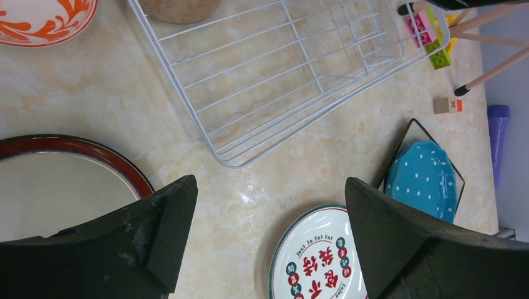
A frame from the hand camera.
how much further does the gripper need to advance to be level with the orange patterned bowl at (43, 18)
About 18.4 cm
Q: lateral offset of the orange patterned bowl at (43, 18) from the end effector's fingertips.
Left 22.0 cm
